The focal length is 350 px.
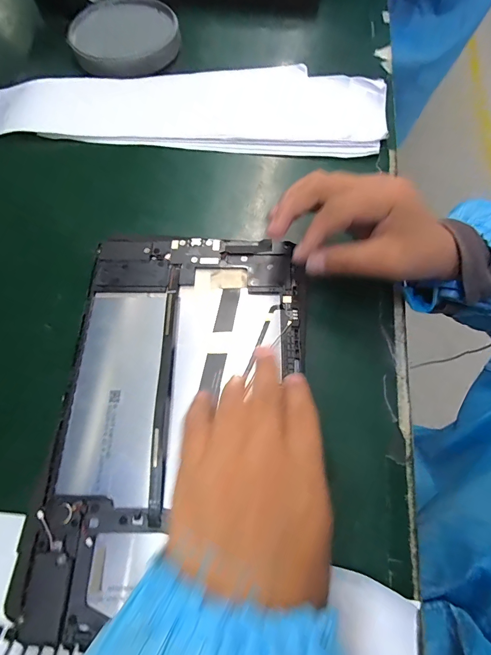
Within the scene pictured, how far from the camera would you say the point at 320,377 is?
0.23 metres

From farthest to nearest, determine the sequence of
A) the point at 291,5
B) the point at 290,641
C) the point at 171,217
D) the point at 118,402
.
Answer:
the point at 291,5, the point at 171,217, the point at 118,402, the point at 290,641

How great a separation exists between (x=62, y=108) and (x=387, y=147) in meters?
0.32

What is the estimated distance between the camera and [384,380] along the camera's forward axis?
0.766 ft

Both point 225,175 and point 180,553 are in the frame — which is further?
point 225,175

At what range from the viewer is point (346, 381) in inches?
9.18

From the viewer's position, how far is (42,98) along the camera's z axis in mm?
358

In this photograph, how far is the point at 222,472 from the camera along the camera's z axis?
0.468 feet

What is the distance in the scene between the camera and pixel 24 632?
177 millimetres

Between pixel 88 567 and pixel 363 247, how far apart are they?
0.23m

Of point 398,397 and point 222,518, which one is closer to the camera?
point 222,518

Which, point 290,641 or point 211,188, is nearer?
point 290,641

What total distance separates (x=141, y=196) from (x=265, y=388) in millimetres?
222

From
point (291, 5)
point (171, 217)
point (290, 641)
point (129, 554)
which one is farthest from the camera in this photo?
point (291, 5)

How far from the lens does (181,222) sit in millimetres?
294

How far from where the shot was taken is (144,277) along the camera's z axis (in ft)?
0.83

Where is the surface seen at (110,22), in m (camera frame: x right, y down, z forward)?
(-0.144, -0.325, 0.379)

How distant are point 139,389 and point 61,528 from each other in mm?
84

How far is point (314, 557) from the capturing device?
5.03 inches

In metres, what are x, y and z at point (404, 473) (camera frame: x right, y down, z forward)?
(0.099, 0.091, 0.212)

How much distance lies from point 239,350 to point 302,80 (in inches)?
11.09

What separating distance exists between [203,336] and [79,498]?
11.8 cm

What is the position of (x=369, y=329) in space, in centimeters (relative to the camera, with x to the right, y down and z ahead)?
(8.9, 0.1, 24.7)
